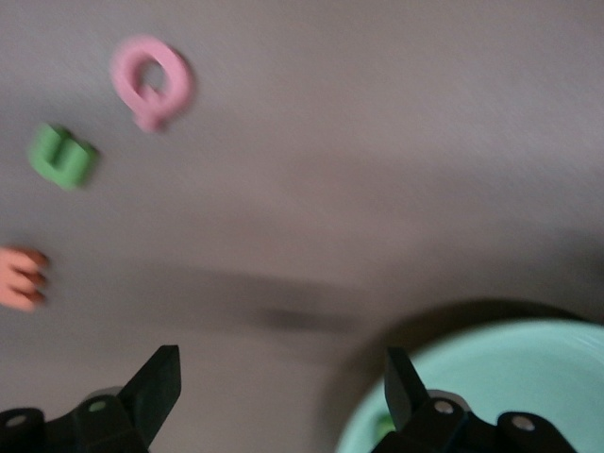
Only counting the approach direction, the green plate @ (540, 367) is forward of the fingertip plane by 3.0 cm.
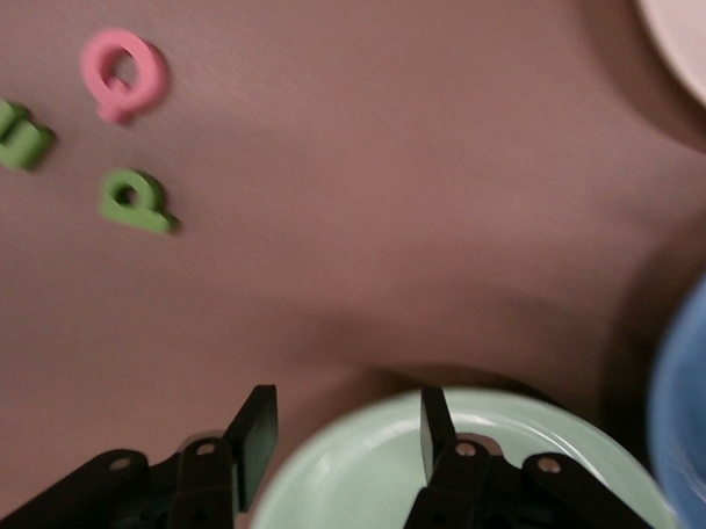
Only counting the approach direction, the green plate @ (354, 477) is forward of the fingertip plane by 5.2 cm.
